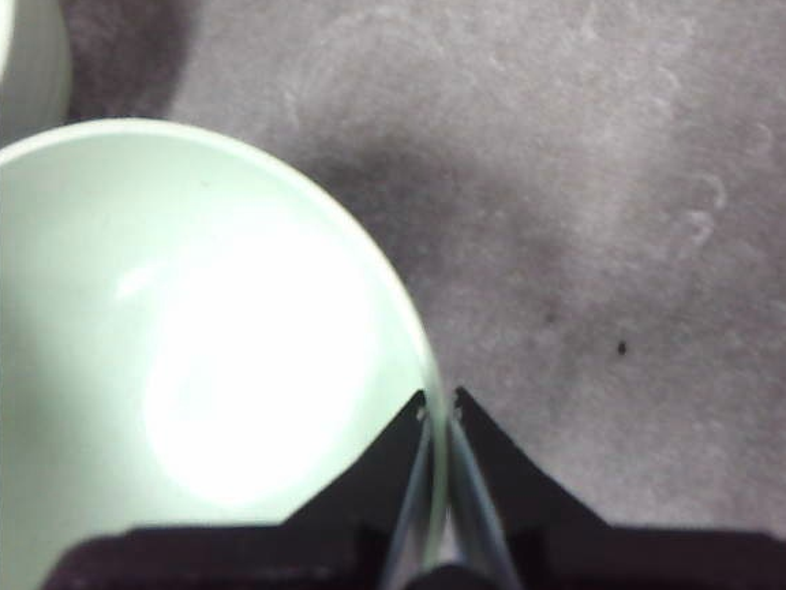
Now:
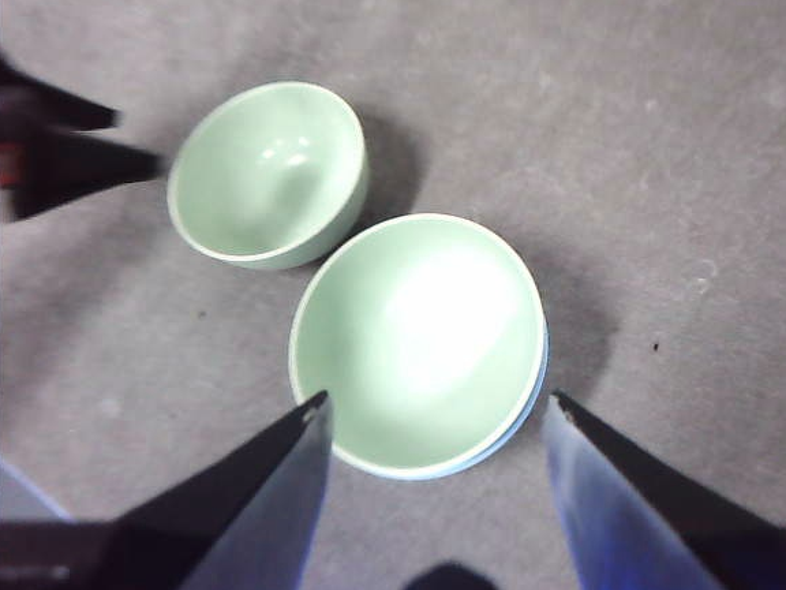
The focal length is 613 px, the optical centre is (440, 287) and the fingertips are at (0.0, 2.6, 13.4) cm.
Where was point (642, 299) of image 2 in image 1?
[594, 259]
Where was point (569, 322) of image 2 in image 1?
[469, 311]
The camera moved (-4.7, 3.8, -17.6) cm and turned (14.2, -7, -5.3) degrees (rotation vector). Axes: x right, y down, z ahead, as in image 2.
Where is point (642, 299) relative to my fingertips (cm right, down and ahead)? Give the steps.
In image 1: (594, 259)
Lens distortion: small
Corrected for the turn = (594, 259) rotated by (-14.2, 7, 5.3) degrees = (676, 434)
Parallax in y = 434 - 299 = 135 px
Pixels from centre = 434 - 287 = 147 px
Depth = (focal length · move down - pixels from centre · move ahead) / parallax = (613 · 3.8 - 147 · (-17.6)) / 135 = (2329.4 - (-2587.2)) / 135 = 4916.6 / 135 = 36.4 cm
Right of the camera = (x - centre x) · depth / focal length = (642 - 440) · 36.4 / 613 = 12.0 cm
Down from the camera = (y - centre y) · depth / focal length = (299 - 287) · 36.4 / 613 = 0.7 cm
Offset = (right, down, depth) - fingertips = (12.0, 0.7, 36.4) - (0.0, 2.6, 13.4) = (12.0, -1.9, 23.0) cm
Between the fingers? no
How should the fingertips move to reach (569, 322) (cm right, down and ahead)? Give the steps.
In image 1: (469, 311)
Lens distortion: small
Corrected for the turn = (469, 311) rotated by (-14.2, 7, 5.3) degrees = (538, 476)
Parallax in y = 476 - 322 = 154 px
Pixels from centre = 476 - 287 = 189 px
Depth = (focal length · move down - pixels from centre · move ahead) / parallax = (613 · 3.8 - 189 · (-17.6)) / 154 = (2329.4 - (-3326.4)) / 154 = 5655.8 / 154 = 36.7 cm
Right of the camera = (x - centre x) · depth / focal length = (569 - 440) · 36.7 / 613 = 7.7 cm
Down from the camera = (y - centre y) · depth / focal length = (322 - 287) · 36.7 / 613 = 2.1 cm
Offset = (right, down, depth) - fingertips = (7.7, 2.1, 36.7) - (0.0, 2.6, 13.4) = (7.7, -0.5, 23.3) cm
Between the fingers? no
